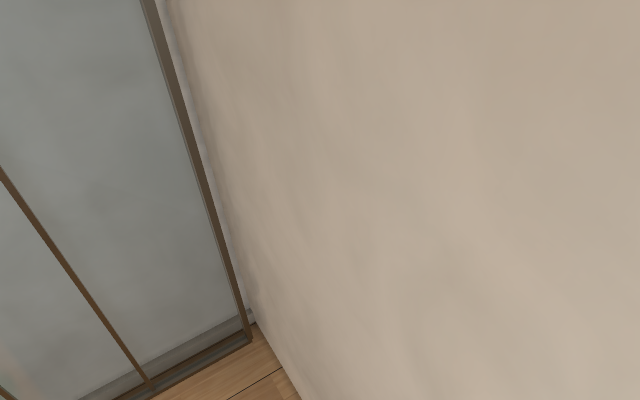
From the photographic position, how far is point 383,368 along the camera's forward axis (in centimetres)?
108.1

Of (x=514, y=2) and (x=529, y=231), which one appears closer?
(x=514, y=2)

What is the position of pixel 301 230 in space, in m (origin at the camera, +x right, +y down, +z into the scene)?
(-0.047, 0.078, 1.198)

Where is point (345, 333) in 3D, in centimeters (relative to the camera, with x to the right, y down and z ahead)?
(6.7, 34.9, 123.3)

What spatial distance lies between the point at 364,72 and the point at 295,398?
2.142 metres

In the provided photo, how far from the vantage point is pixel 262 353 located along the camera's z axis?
2.593 m

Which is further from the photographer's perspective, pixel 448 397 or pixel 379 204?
pixel 448 397

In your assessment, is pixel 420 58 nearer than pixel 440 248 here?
Yes

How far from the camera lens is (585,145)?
392mm

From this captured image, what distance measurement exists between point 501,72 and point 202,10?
0.928 metres

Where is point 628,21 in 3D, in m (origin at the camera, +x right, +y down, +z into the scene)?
(0.212, -0.123, 0.323)

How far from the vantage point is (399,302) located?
0.851 m

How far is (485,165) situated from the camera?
507 millimetres

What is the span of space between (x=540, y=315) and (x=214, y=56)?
101.6 cm

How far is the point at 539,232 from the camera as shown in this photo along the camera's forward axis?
478mm

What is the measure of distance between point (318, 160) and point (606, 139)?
22.98 inches

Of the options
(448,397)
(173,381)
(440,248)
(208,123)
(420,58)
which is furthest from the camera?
(173,381)

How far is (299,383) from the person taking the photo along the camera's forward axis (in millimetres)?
2262

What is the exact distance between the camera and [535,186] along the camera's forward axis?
457 millimetres

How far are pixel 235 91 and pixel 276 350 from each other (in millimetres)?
1670

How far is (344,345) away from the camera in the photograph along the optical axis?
1.289m

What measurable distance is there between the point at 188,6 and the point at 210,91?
0.836 feet

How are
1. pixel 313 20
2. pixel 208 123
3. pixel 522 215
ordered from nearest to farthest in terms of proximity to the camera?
1. pixel 522 215
2. pixel 313 20
3. pixel 208 123
